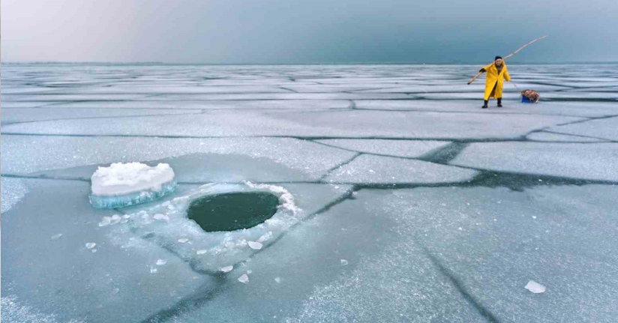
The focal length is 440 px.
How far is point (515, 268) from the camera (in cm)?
378.0
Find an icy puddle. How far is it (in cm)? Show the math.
Position in the image: (232, 210)
Endpoints: (188, 215), (278, 204)
Apparent size = sqrt((278 - 188)^2 + (215 - 204)^2) = 91 px
True size ≈ 99.6 cm
Depth = focal length * true size / apparent size = 440 * 99.6 / 91 = 481.6 cm
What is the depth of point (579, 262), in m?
3.854
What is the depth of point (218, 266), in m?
3.780
